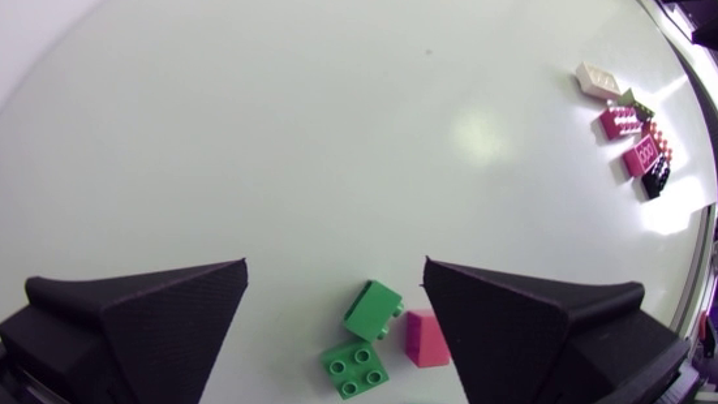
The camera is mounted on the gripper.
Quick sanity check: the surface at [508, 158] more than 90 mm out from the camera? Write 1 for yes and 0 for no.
1

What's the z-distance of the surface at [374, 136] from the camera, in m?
0.212 m

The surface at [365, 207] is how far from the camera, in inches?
7.8 in

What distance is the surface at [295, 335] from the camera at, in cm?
17.5 cm

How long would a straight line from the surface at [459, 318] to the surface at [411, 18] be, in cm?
27.0 cm

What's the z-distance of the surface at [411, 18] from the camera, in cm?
24.8 cm

